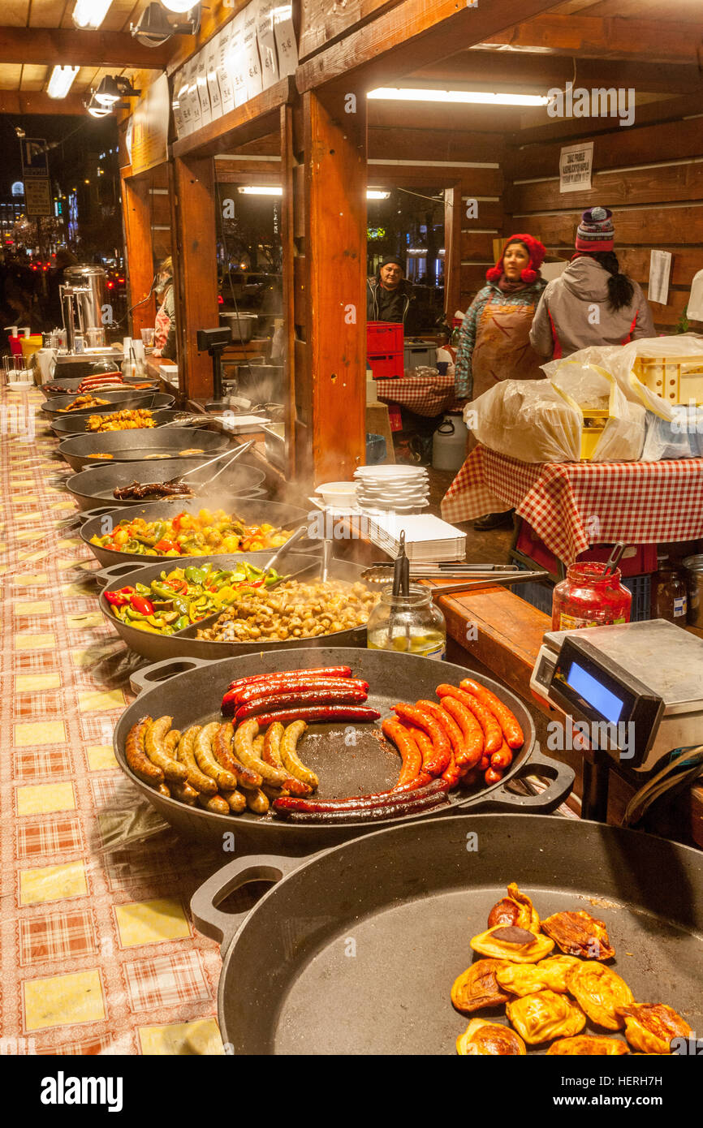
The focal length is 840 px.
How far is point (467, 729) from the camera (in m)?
1.688
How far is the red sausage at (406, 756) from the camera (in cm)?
172.8
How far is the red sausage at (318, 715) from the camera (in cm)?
191.9
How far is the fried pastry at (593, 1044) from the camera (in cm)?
109.9
